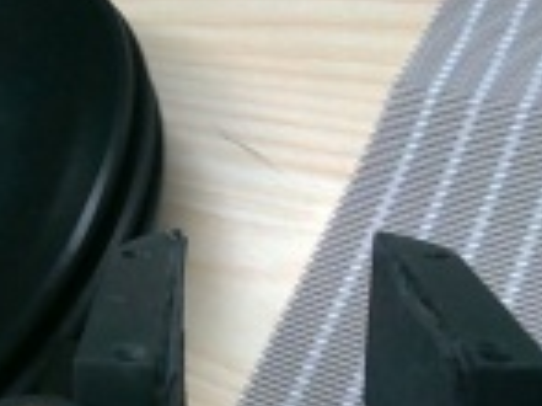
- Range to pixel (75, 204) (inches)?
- It's about 7.4 in away.
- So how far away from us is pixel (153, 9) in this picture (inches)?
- That's 11.7 in.
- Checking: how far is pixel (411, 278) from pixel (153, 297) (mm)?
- My estimate is 29 mm.
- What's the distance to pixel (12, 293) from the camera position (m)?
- 0.180 m or so.
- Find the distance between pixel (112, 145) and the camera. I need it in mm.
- It's roughly 194 mm from the lens.
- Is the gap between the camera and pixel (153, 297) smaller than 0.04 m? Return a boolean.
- false
